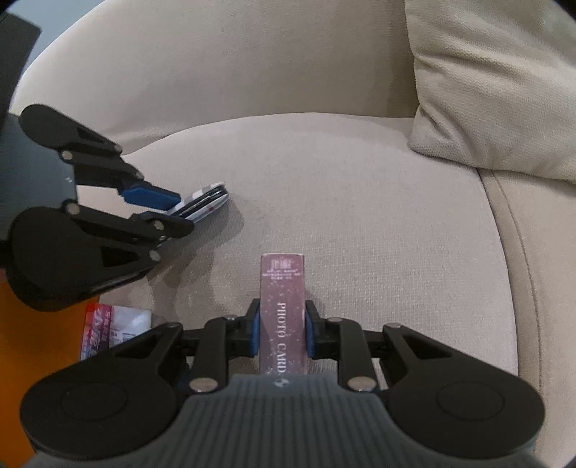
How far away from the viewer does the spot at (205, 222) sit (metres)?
0.250 m.
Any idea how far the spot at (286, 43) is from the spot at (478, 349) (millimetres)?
Somewhere around 399 mm.
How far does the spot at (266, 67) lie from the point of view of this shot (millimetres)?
316 mm, roughly.
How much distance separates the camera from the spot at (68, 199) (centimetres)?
The spot at (68, 199) sits about 11.5 cm away.
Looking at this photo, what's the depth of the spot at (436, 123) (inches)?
Depth: 9.0 in.
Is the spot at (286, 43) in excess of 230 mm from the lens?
yep
